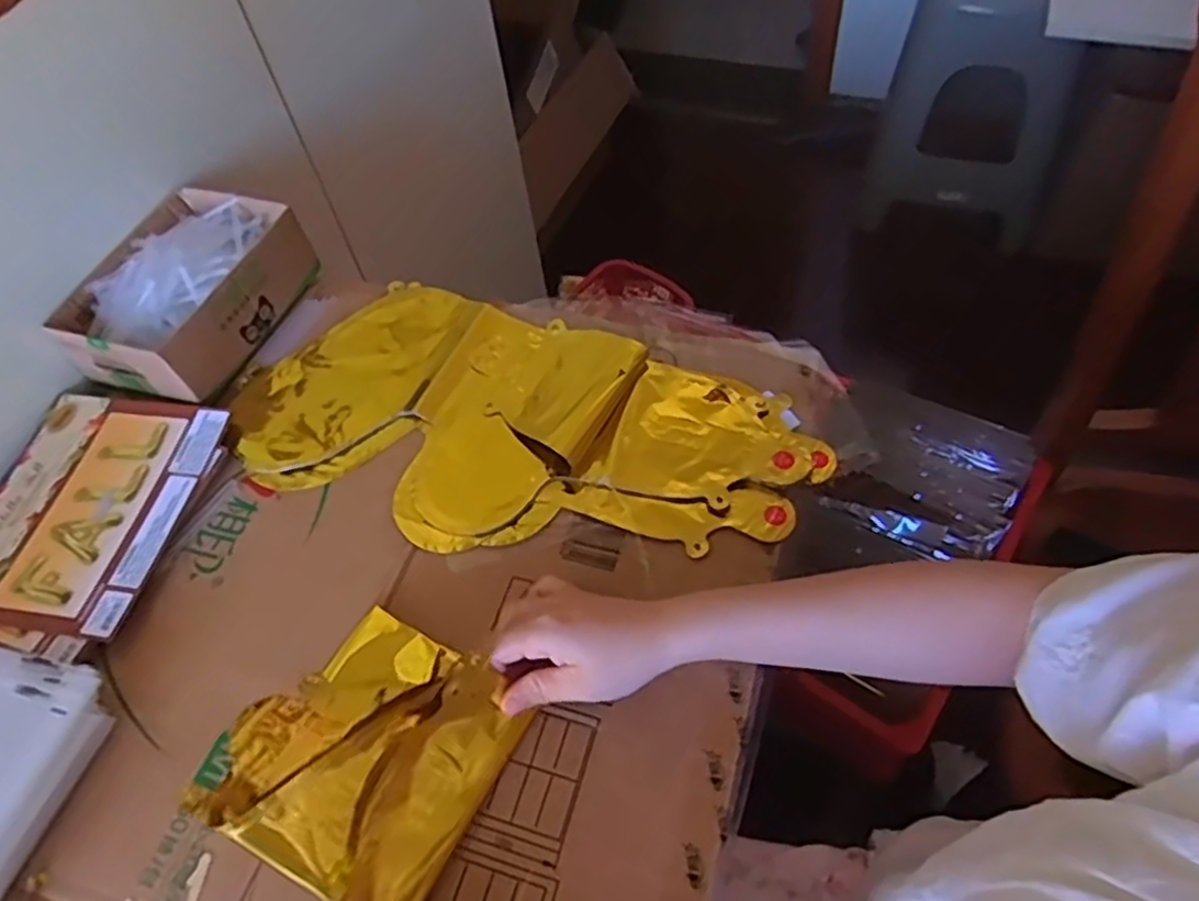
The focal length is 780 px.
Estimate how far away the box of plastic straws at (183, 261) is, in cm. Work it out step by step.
Endpoints: (100, 382), (281, 203)
True span ≈ 21.6 cm
Apparent span = √((281 − 100)² + (382 − 203)²) = 255 px
Distance from the camera = focal length × true span ÷ apparent span = 780 × 21.6 ÷ 255 = 66.1 cm
